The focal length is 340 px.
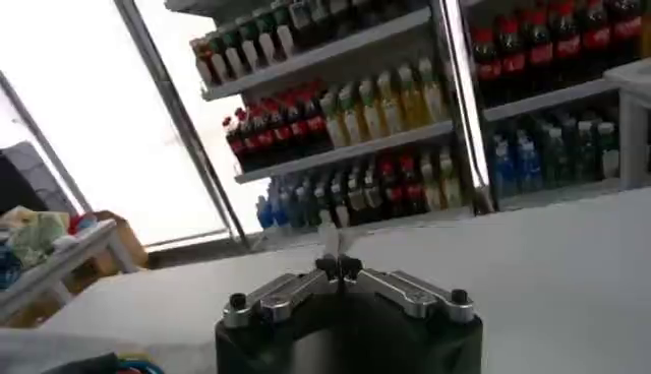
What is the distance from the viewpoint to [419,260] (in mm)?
430

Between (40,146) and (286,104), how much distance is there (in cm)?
233.8

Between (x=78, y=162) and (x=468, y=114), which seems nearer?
(x=468, y=114)

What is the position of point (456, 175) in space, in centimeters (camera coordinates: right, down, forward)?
(46.0, -6.6, 122.1)

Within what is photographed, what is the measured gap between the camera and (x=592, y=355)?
0.847ft

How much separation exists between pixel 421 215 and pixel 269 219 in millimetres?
660

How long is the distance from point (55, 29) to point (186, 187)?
123.1 cm

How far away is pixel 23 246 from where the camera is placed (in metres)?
1.043

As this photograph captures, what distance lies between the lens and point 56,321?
0.635 meters

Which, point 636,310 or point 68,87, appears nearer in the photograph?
point 636,310

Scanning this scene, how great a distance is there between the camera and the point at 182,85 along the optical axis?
6.661 ft

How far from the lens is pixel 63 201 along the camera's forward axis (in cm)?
261.3

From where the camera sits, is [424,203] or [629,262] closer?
[629,262]

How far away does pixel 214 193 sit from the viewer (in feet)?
7.495

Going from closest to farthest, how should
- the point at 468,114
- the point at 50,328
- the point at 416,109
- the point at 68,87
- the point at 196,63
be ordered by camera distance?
the point at 50,328, the point at 468,114, the point at 416,109, the point at 196,63, the point at 68,87

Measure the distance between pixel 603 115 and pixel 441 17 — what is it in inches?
25.92

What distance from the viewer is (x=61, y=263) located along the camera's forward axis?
106.6 centimetres

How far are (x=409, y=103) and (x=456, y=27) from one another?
28.7 cm

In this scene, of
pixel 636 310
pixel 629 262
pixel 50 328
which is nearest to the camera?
pixel 636 310

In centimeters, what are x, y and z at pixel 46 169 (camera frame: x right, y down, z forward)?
(-216.1, -18.7, 254.5)

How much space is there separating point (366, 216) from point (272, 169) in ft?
1.407

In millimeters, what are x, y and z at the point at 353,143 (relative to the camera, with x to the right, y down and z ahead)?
(90, -186, 1265)

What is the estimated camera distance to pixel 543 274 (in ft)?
1.121
